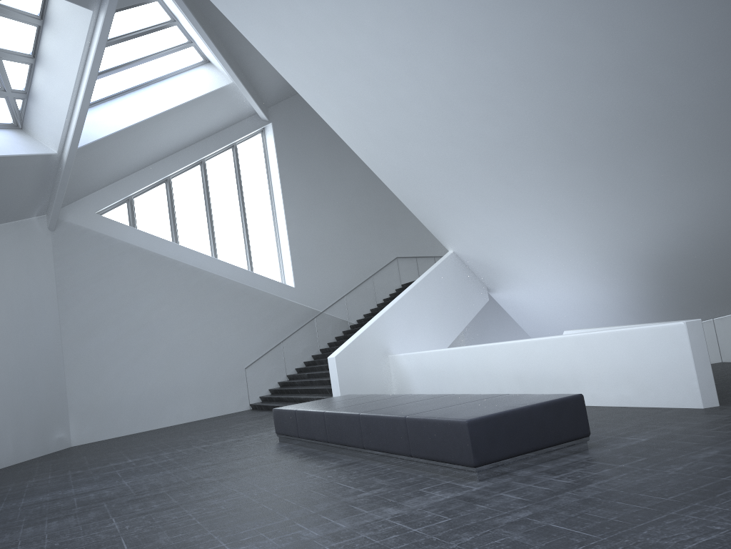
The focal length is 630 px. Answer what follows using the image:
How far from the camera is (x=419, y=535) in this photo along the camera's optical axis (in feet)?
14.8

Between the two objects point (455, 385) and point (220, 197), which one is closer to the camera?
point (455, 385)

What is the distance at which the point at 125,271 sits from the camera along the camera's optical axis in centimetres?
1771

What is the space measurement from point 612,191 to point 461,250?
7168mm

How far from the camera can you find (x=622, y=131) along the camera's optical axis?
9342 mm

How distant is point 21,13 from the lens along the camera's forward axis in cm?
1255

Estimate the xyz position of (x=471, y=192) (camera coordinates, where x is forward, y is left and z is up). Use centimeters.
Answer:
(1412, -236, 182)

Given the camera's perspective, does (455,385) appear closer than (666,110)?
No

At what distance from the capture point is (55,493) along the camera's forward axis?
8.89 m

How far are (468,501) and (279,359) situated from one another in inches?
623

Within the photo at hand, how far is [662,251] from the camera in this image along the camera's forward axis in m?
11.7

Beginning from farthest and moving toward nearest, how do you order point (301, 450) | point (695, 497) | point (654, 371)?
point (301, 450) → point (654, 371) → point (695, 497)

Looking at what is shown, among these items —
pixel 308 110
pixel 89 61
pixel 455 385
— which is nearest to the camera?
pixel 455 385

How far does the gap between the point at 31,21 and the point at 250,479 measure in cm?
1074

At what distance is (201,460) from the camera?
1003 centimetres

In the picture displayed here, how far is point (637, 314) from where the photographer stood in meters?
14.9

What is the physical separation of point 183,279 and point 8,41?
26.1 ft

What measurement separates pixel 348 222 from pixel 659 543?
67.3 ft

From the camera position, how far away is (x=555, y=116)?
991 cm

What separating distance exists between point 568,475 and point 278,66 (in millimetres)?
11181

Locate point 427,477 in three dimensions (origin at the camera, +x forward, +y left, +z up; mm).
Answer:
(6318, -616, -2027)

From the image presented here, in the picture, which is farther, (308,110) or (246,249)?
(308,110)

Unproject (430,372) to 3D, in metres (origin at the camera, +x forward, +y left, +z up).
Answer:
(13.44, -1.37, -2.07)
